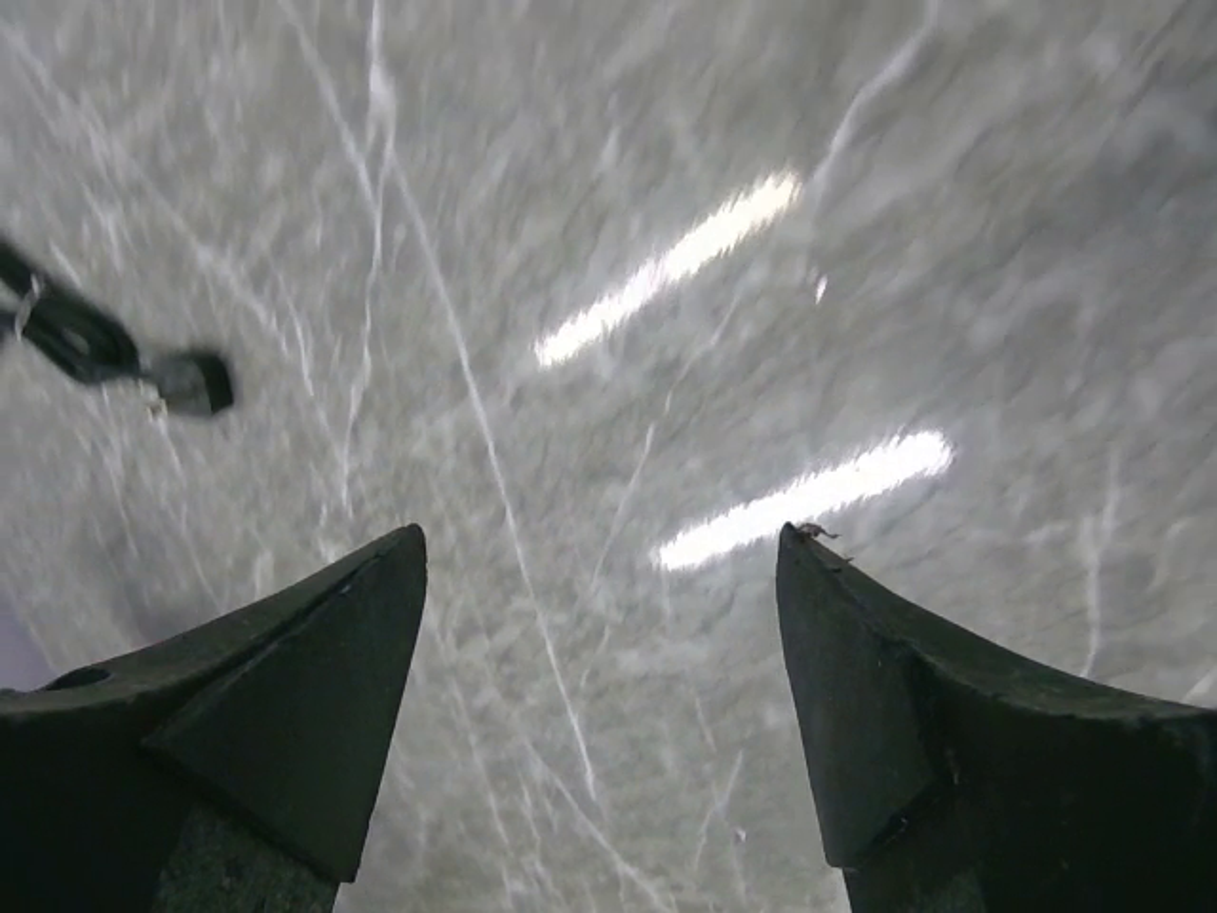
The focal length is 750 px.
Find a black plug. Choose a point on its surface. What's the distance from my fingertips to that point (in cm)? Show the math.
Where the fingertips would meet: at (596, 545), depth ~ 14.9 cm
Black plug: at (193, 381), depth ~ 39.7 cm
Ahead = object depth - fingertip depth = 39.7 - 14.9 = 24.8 cm
Right of the fingertips ~ -22.5 cm
Down from the fingertips ~ -5.7 cm
Straight-line distance = sqrt(ahead**2 + right**2 + down**2) = sqrt(24.8**2 + (-22.5)**2 + (-5.7)**2) = 34.0 cm
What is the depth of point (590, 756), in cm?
38.5
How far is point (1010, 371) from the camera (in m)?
0.222
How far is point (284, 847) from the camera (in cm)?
9.1
